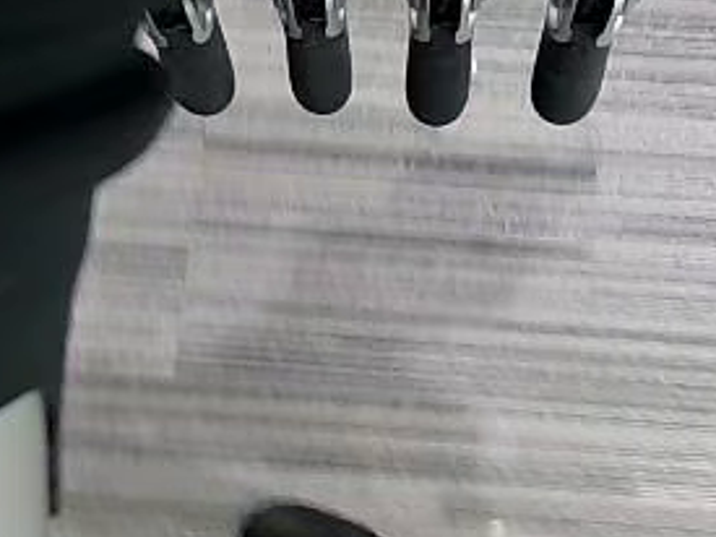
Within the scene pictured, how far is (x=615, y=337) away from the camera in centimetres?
61.9

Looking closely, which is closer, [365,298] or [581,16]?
[581,16]

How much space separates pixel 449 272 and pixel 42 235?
22.56 inches

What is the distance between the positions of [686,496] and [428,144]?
0.329 m

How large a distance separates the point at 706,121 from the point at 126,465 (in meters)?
0.522

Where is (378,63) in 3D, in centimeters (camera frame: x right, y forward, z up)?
(1.7, 66.7, 16.4)

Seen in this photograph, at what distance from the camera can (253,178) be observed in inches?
25.51

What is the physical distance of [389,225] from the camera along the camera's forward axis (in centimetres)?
63.9

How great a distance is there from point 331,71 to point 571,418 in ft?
1.556

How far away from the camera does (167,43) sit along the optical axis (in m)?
0.156

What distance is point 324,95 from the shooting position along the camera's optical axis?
0.197 meters

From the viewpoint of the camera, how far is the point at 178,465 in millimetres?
604

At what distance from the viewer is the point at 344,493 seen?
0.599m

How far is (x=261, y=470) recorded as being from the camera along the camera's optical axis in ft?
1.977

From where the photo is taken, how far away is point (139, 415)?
61.2cm

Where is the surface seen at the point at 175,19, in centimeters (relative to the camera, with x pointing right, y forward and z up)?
(-3.2, 14.6, 4.3)

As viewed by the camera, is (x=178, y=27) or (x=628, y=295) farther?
(x=628, y=295)

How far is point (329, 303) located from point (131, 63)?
56.1 centimetres

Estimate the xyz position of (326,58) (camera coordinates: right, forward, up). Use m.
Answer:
(-0.007, 0.187, 0.047)

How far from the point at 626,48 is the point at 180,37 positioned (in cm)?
58.7
